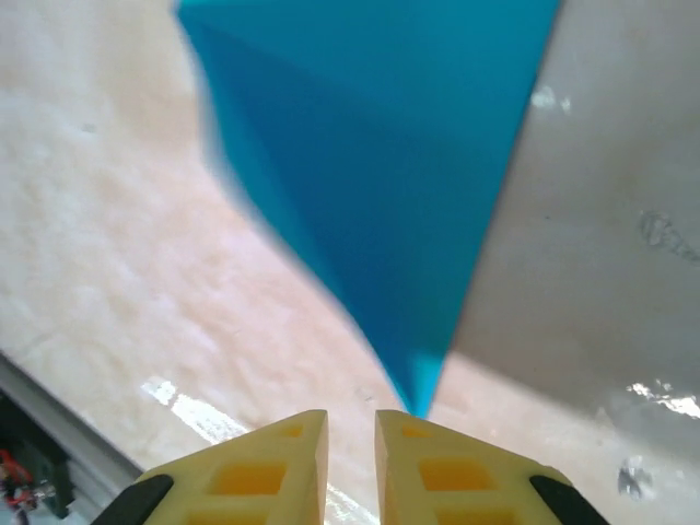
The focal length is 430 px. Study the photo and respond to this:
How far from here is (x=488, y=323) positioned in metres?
0.099

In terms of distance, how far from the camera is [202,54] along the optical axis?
116 millimetres

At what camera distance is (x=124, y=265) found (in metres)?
0.171

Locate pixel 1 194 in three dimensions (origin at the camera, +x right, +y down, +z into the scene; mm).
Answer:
(-170, -36, 207)

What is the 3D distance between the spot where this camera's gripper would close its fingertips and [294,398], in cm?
5.4

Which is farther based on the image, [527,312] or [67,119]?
[67,119]

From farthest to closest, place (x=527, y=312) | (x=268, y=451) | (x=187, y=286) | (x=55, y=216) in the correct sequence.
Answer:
1. (x=55, y=216)
2. (x=187, y=286)
3. (x=527, y=312)
4. (x=268, y=451)

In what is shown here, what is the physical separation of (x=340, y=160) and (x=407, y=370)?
0.188 feet

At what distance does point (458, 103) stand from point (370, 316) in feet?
0.188

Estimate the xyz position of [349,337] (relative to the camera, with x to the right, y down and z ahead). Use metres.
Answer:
(0.000, 0.020, 0.122)

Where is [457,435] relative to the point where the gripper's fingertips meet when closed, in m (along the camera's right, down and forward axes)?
(0.018, -0.005, -0.017)

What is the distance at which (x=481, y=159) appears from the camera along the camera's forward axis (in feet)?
0.290

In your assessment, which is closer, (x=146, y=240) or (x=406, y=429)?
(x=406, y=429)

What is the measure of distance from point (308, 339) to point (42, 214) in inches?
5.85

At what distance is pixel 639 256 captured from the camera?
0.079m

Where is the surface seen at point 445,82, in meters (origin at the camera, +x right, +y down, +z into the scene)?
(0.019, -0.038, 0.087)

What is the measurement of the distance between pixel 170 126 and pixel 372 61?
7.2 centimetres

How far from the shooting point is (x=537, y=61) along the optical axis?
0.255 ft

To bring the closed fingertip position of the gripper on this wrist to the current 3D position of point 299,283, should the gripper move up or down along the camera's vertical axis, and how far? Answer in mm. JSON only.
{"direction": "up", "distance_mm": 31}

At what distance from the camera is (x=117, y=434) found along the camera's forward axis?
0.228m

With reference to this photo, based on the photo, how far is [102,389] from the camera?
0.220 metres

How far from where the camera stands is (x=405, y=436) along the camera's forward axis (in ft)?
0.251

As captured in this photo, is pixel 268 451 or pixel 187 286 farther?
pixel 187 286

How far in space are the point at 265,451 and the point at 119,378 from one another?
6.60 inches

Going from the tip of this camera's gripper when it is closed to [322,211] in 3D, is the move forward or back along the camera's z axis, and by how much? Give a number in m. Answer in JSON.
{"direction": "forward", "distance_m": 0.020}

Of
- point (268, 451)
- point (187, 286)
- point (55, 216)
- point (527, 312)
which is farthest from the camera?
point (55, 216)

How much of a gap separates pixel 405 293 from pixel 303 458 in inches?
2.01
